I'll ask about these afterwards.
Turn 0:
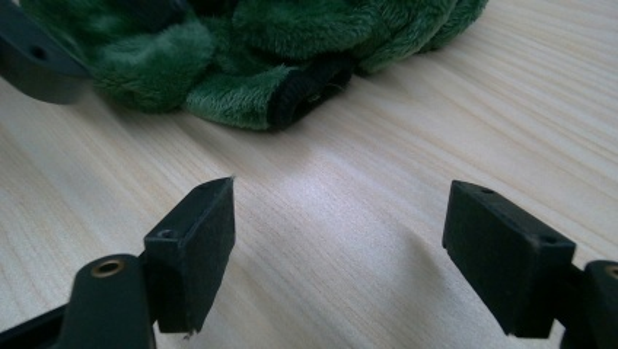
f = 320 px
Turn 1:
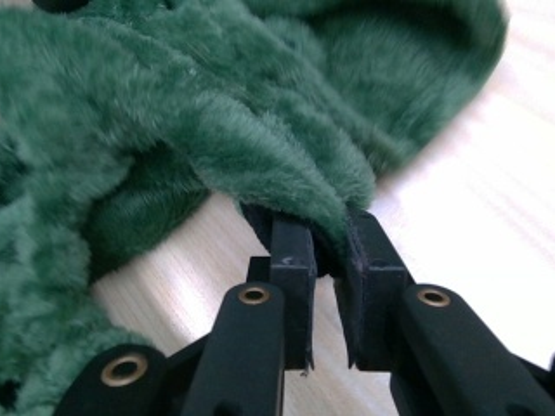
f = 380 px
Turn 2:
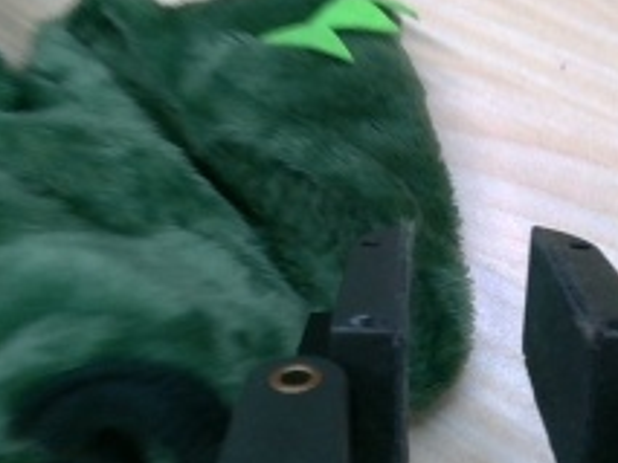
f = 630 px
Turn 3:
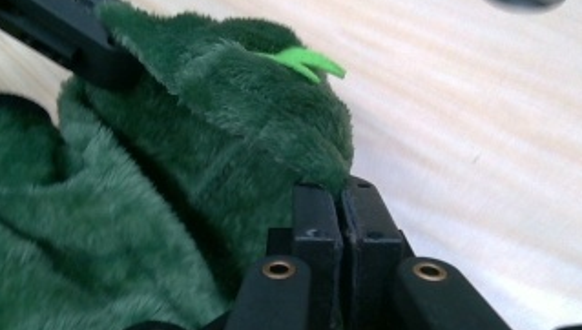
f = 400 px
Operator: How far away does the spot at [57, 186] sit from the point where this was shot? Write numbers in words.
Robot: One hundred five millimetres
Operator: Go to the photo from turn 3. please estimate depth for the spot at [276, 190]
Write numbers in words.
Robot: One hundred one millimetres
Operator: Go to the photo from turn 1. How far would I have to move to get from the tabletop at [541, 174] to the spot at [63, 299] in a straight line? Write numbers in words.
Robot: One hundred sixty-four millimetres
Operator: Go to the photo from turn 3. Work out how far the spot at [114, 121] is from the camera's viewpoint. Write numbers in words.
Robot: One hundred thirty millimetres
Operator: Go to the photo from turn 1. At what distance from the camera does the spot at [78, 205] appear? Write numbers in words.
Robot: Ninety-eight millimetres
